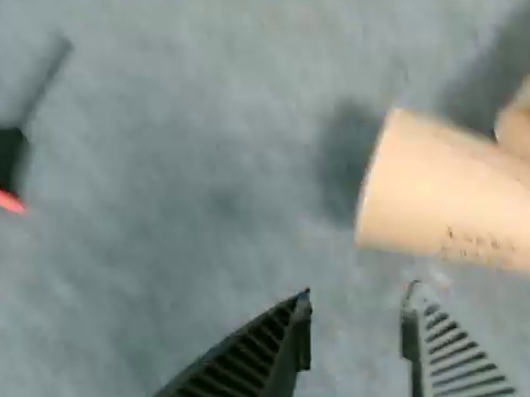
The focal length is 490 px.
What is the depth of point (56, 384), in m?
0.292
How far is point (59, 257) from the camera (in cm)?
31.0
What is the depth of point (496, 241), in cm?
21.3
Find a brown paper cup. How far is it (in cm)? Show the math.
Pixel: (445, 194)
Opposite edges: (449, 257), (488, 141)
Span in pixels = sqrt((488 - 449)^2 + (257 - 141)^2) = 122 px
True span: about 5.5 cm
Depth = focal length * true span / span in pixels = 490 * 5.5 / 122 = 22.1 cm
